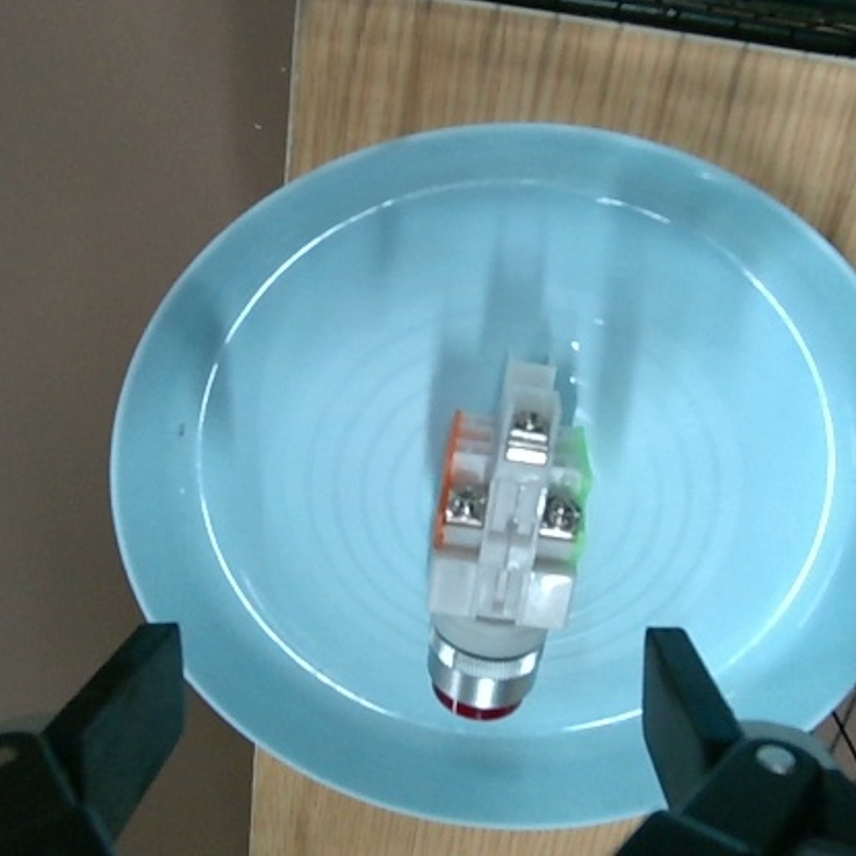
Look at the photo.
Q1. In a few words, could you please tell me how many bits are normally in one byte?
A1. Eight bits

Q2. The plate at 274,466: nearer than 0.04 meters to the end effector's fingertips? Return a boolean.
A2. False

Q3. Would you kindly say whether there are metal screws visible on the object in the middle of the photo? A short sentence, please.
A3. Yes, metal screws are visible on it.

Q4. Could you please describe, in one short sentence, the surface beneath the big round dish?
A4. The dish is on a light brown surface with a wood-grain look.

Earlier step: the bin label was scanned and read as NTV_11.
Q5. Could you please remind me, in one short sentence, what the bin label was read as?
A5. The bin label was read as NTV_11.

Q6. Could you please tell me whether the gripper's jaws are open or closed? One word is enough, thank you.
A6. Open

